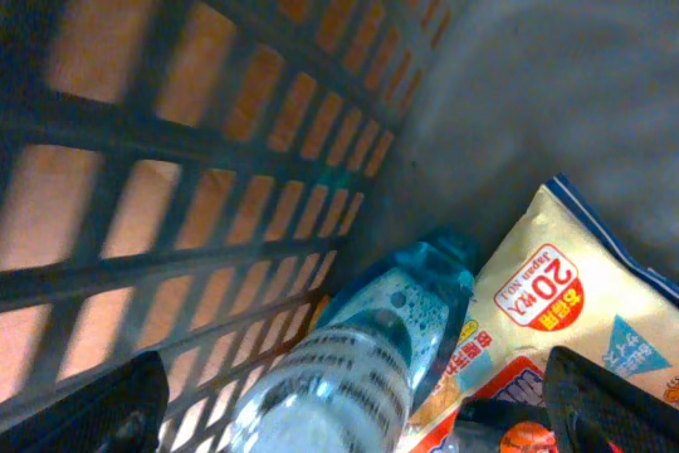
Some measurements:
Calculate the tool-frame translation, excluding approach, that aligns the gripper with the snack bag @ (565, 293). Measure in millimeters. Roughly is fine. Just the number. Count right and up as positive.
96, -37
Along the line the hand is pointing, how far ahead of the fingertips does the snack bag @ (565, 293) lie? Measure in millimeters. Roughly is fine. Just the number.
84
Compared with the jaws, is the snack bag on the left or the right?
right
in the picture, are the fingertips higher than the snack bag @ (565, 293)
no
